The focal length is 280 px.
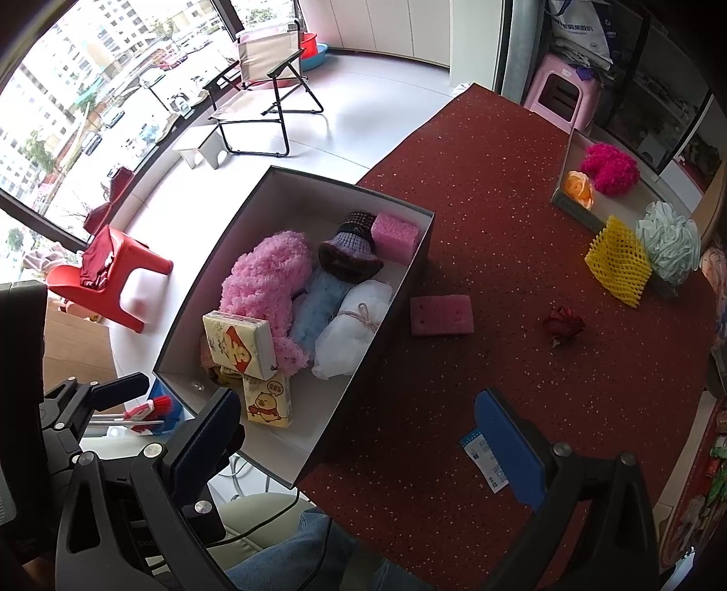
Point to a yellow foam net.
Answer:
(618, 264)

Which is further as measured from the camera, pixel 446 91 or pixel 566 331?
pixel 446 91

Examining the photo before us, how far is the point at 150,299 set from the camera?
3.491 ft

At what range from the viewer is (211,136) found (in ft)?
3.498

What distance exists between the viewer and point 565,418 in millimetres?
242

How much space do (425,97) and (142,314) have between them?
1.776 m

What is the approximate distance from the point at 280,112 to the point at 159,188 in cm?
98.1

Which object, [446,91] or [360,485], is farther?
[446,91]

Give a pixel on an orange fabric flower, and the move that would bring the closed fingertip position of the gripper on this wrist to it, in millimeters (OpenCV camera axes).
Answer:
(577, 187), offset (311, -210, 143)

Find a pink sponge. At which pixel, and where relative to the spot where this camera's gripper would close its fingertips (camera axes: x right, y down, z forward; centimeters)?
[441, 315], offset (8.8, -3.1, 15.3)

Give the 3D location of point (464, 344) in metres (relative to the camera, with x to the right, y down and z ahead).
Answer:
(0.118, 0.037, 0.289)

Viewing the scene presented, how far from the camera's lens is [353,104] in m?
1.154

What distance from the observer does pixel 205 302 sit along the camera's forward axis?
0.281 metres

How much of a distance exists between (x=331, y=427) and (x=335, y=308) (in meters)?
0.122

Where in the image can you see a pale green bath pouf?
(669, 245)

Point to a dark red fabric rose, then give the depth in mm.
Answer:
(562,324), 241 mm

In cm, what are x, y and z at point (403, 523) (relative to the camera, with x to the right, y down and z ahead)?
(5.3, 24.0, 24.5)

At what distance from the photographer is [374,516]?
0.253m

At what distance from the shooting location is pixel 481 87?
0.387 metres

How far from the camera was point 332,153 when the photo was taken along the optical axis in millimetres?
1073

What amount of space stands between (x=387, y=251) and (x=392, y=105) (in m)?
1.258

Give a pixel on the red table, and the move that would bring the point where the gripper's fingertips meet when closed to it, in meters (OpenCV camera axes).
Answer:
[477, 205], offset (0.160, -0.176, 0.198)

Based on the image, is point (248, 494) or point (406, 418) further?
point (248, 494)
